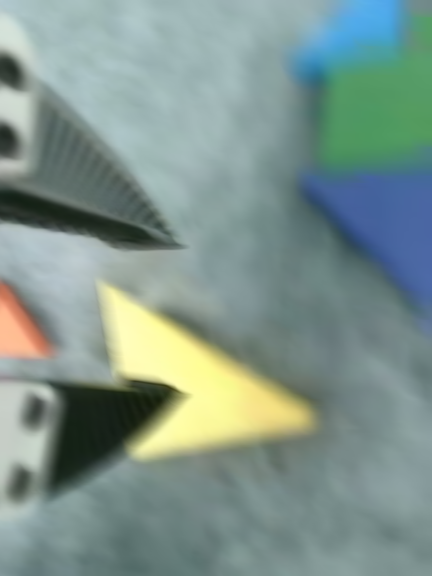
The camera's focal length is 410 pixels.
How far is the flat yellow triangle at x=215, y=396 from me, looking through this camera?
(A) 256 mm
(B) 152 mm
B
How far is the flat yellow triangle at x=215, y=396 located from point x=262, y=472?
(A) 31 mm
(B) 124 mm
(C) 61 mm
A
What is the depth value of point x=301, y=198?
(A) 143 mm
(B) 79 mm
A
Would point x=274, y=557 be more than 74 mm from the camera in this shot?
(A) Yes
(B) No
A
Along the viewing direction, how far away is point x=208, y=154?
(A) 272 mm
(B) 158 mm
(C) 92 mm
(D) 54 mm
B
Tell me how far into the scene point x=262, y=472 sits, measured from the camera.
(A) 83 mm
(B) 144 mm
B
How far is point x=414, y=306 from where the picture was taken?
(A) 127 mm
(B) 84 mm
A
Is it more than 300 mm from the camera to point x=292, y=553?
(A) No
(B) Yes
A
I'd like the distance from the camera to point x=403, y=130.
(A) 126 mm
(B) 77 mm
A
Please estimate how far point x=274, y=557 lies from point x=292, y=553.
7 mm.
